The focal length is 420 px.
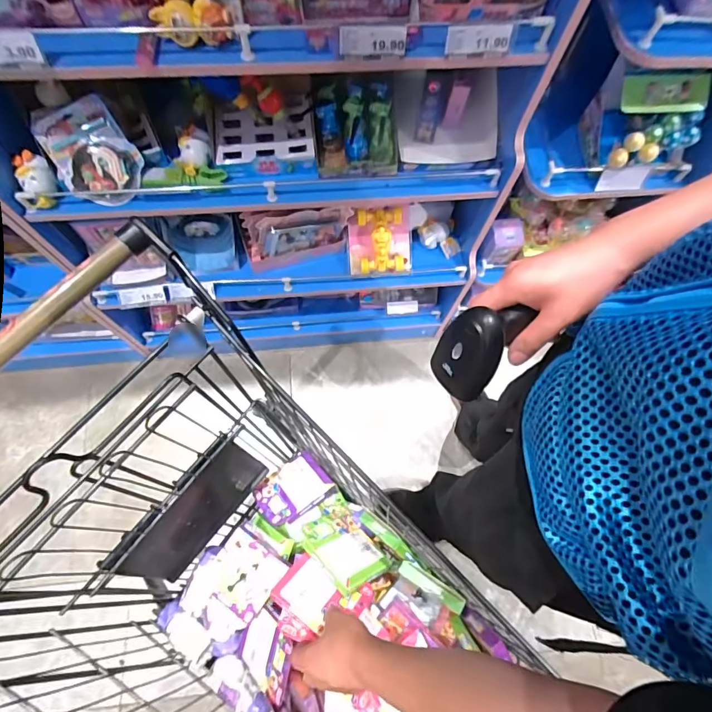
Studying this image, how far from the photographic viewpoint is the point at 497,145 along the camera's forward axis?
82.0 centimetres

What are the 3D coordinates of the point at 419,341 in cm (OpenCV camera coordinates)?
(20.2, -4.7, 134.2)

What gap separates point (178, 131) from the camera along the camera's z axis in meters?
0.761

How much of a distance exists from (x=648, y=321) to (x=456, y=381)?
0.580 ft

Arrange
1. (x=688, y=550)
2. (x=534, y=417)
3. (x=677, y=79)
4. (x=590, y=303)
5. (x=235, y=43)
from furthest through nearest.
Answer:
(x=677, y=79) → (x=235, y=43) → (x=534, y=417) → (x=590, y=303) → (x=688, y=550)

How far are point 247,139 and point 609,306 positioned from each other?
0.712 meters

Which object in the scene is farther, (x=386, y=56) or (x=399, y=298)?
(x=399, y=298)

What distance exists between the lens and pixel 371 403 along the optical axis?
127.8 cm

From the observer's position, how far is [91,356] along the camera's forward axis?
1.192 meters

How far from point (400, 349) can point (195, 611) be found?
34.80 inches

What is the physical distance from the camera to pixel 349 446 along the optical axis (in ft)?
4.016

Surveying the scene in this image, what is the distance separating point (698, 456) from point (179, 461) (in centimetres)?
102.1

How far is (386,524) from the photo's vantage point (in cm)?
63.0

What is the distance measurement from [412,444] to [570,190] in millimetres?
763

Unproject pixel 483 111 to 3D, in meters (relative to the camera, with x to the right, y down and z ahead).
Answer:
(0.238, -0.458, 0.785)

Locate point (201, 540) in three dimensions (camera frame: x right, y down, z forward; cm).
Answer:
(-24.4, 29.2, 66.3)

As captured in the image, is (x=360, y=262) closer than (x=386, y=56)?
No

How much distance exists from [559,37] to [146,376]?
122.5 centimetres

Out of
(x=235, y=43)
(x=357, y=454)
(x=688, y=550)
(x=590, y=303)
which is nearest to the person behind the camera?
(x=688, y=550)

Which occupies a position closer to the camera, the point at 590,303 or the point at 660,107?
the point at 590,303

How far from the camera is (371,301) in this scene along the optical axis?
124.2cm

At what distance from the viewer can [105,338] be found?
114.5cm

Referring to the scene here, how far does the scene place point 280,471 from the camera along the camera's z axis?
0.754m
